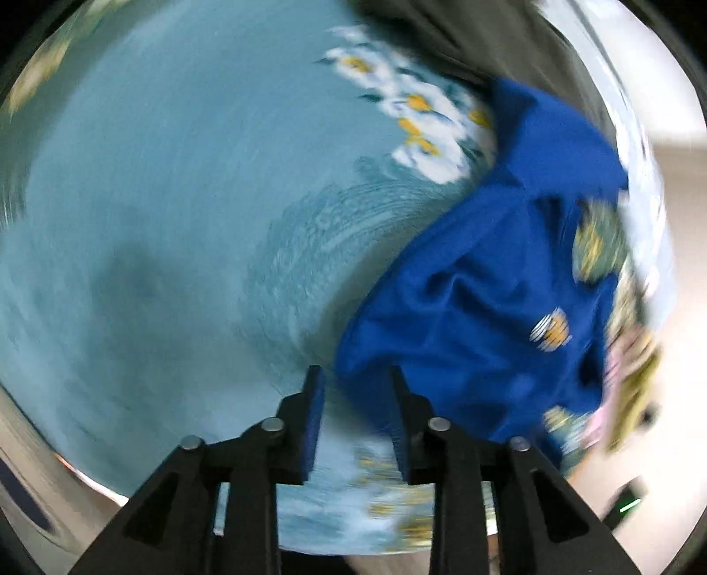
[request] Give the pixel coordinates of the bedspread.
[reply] (155, 199)
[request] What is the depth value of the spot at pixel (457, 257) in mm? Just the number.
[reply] 185
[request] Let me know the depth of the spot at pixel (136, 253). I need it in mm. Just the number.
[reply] 141
